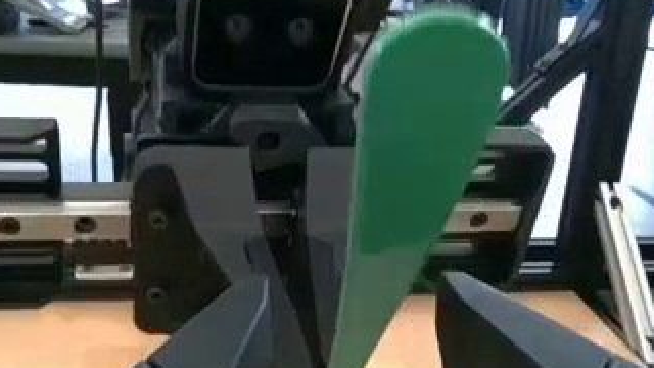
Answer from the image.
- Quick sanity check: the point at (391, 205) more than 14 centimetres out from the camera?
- Nope
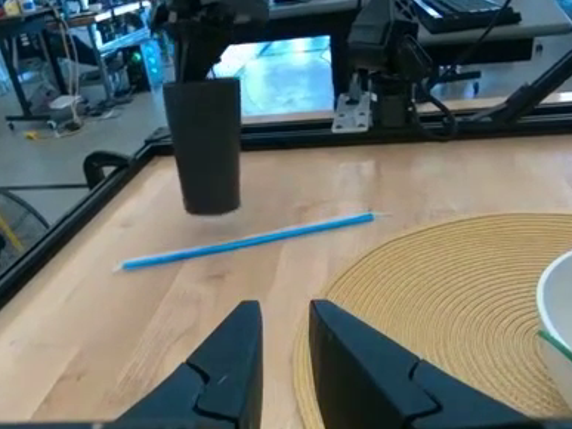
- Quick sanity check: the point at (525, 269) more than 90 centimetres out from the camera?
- Nope
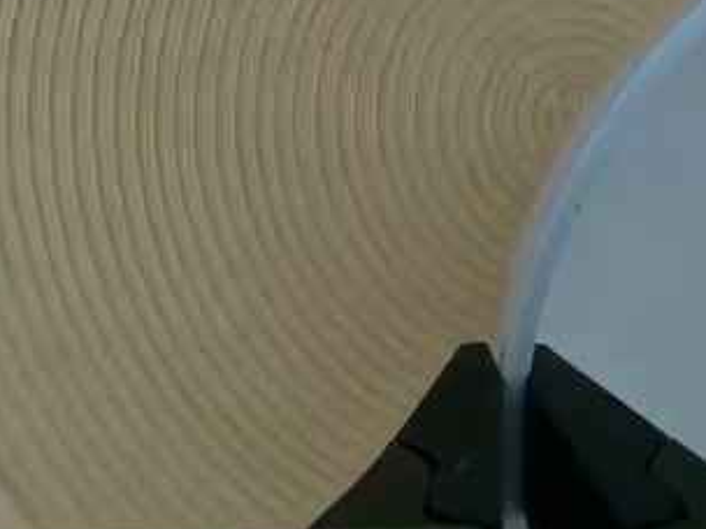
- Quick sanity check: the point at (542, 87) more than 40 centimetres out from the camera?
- Nope
